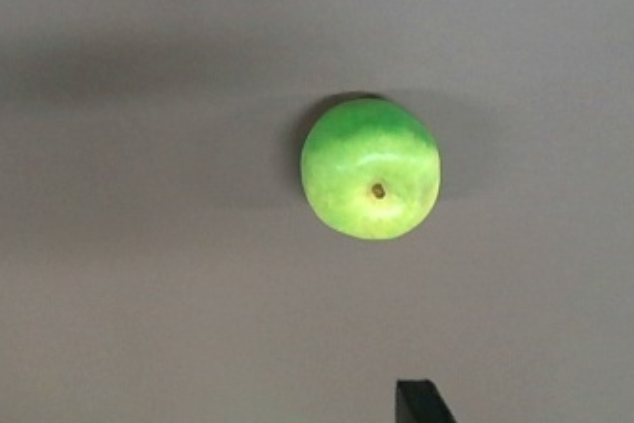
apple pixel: (371, 167)
